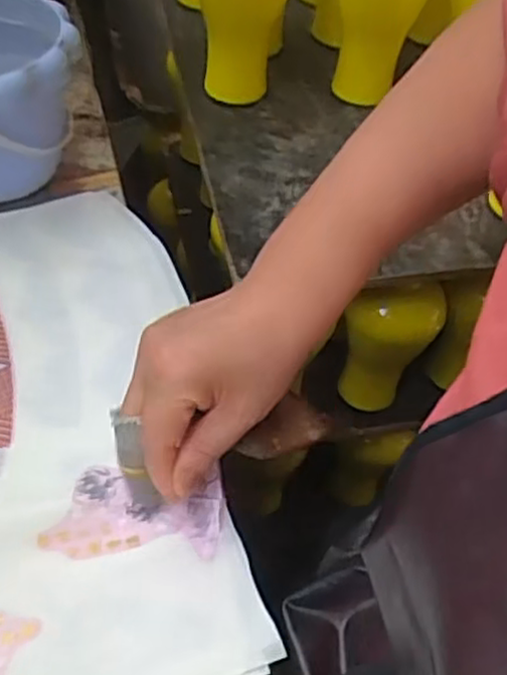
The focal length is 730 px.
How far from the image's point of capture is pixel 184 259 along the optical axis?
1.163 m

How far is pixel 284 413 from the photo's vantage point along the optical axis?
0.413 m

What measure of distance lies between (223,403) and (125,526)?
9.9 centimetres

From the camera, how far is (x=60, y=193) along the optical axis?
616 millimetres

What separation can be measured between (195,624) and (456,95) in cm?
31.1

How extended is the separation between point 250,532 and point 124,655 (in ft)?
2.186

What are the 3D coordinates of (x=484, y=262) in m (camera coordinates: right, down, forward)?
(0.215, -0.068, 0.698)

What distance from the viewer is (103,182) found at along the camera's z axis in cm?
63.0

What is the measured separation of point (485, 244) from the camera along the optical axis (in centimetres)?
71.2

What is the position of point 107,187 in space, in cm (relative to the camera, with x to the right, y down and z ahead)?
(-12.2, -12.3, 62.4)

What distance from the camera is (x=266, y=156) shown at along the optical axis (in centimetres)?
80.9

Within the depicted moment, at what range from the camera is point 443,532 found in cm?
25.3

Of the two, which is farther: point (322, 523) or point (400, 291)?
point (322, 523)

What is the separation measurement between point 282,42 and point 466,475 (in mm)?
821

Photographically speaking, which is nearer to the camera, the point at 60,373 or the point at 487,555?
the point at 487,555

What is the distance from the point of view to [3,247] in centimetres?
55.0

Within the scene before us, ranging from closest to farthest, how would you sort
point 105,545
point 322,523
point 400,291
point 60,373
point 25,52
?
1. point 105,545
2. point 60,373
3. point 25,52
4. point 400,291
5. point 322,523

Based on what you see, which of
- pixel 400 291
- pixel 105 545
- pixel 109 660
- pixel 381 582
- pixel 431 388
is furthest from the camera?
pixel 431 388

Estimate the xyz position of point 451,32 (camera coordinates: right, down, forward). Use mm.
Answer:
(108, -165, 424)

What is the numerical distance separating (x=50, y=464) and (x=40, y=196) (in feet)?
0.872

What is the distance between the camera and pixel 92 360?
49.6 centimetres

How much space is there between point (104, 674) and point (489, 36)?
383 millimetres

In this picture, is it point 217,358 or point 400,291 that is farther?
point 400,291
